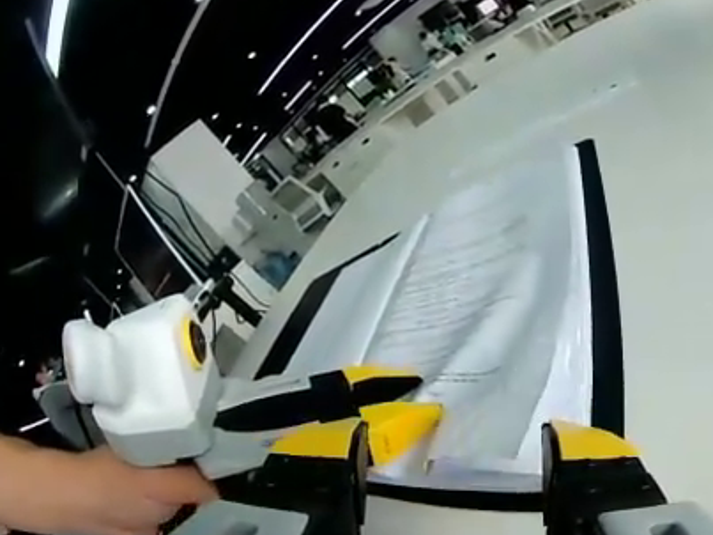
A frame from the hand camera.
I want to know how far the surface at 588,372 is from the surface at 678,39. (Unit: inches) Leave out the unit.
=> 19.9
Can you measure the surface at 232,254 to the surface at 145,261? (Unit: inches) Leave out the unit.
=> 151.4
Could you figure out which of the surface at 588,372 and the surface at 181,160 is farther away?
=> surface at 181,160
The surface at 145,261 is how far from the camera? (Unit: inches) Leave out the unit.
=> 29.3
